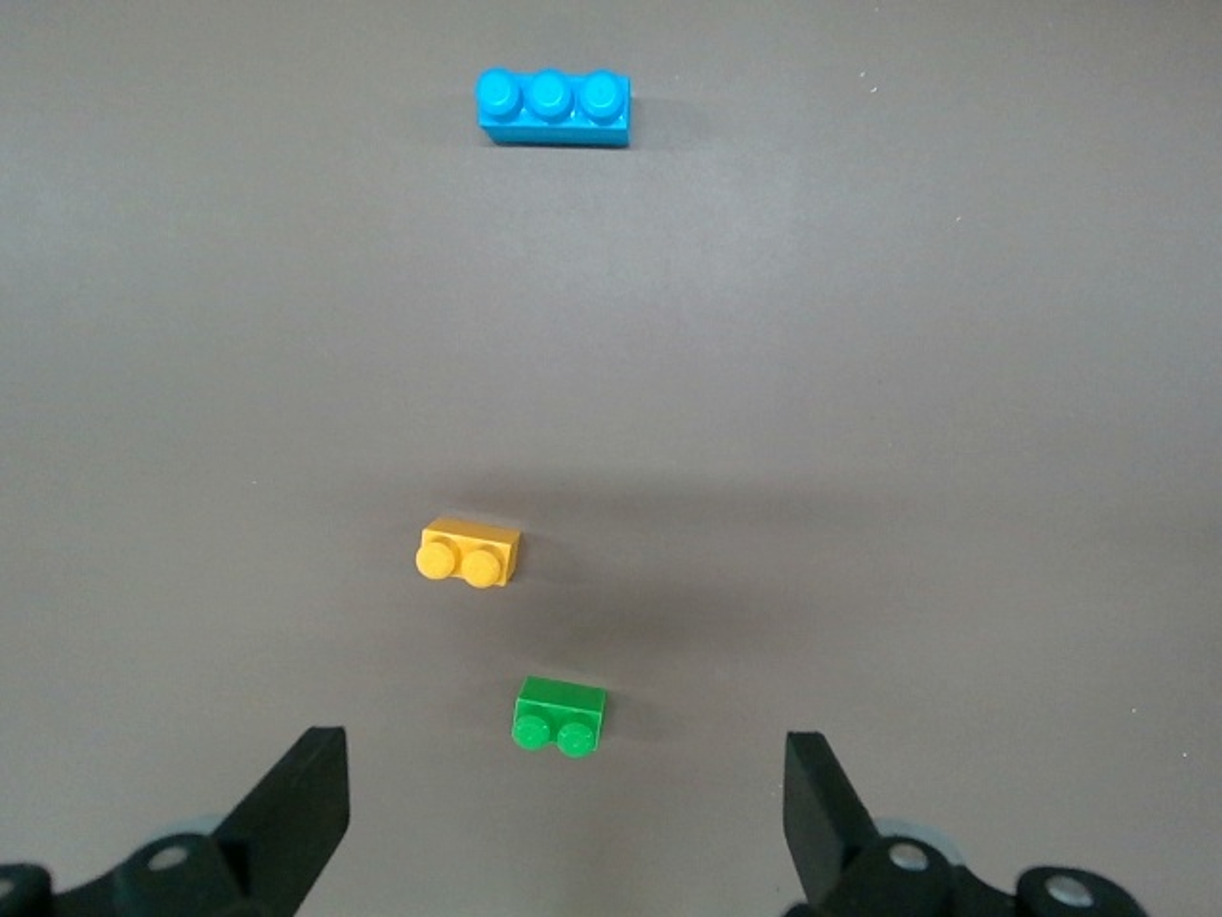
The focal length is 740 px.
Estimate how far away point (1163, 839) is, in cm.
56.6
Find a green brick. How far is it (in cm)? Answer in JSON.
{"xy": [558, 711], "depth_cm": 52.9}
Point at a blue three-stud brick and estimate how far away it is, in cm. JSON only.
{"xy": [548, 106], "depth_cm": 44.8}
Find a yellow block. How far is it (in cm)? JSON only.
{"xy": [478, 553], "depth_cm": 50.0}
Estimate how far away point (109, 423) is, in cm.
54.7
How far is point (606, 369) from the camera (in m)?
0.523
